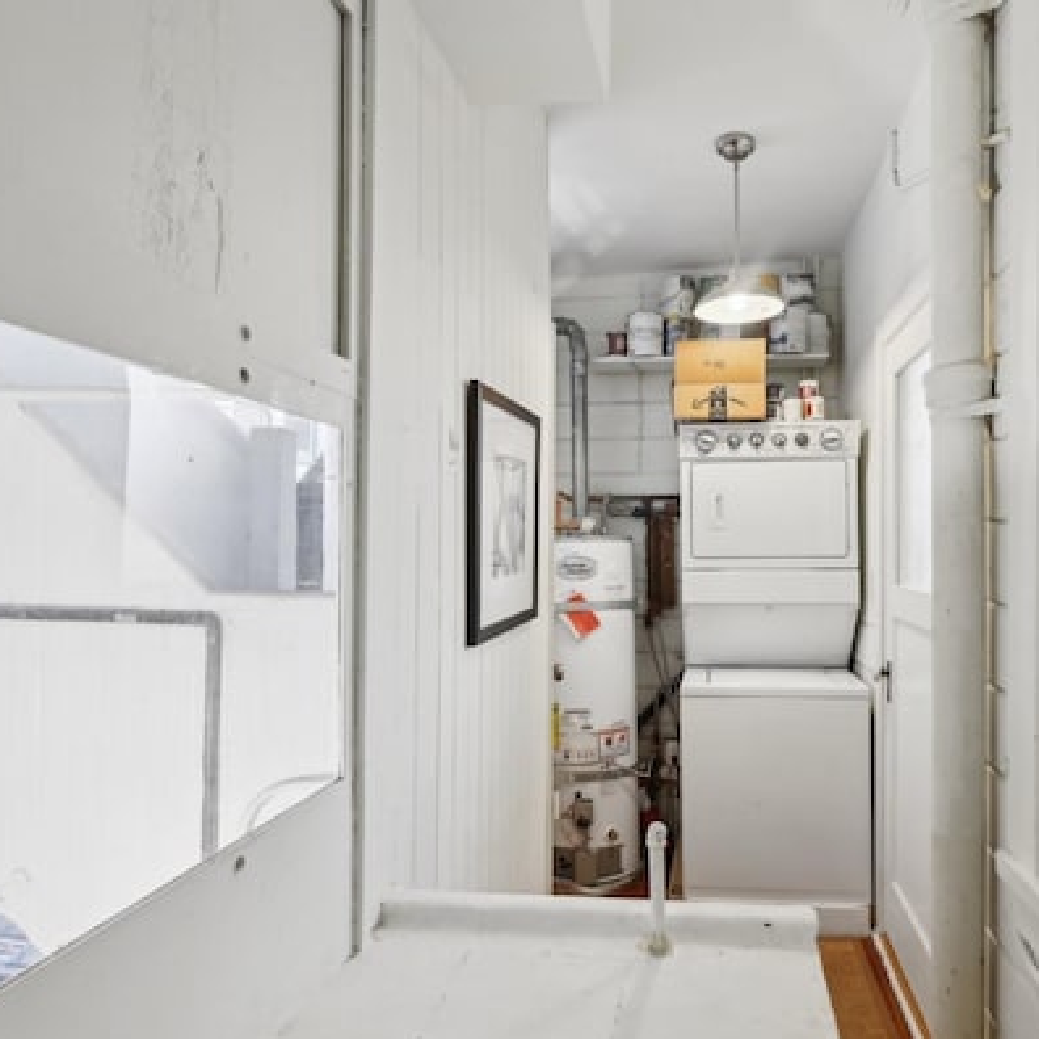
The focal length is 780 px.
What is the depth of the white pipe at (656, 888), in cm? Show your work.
Edges: (657, 820), (658, 956)
Physical size ≈ 18.4 cm
Size in pixels = √((658 − 657)² + (956 − 820)²) = 136 px
Distance = focal length × physical size / size in pixels = 780 × 18.4 / 136 = 105.5 cm
